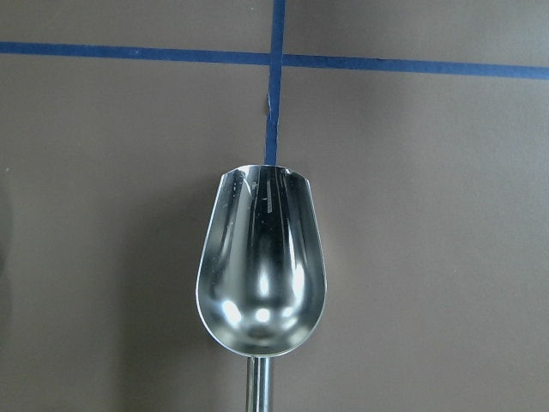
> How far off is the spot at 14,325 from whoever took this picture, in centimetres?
33.8 centimetres
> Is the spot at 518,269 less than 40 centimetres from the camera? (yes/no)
yes
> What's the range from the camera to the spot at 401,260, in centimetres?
33.4 centimetres
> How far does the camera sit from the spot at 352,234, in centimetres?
33.5 centimetres
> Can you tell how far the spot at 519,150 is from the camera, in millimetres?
333 millimetres
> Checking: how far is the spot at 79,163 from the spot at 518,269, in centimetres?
38.2 centimetres
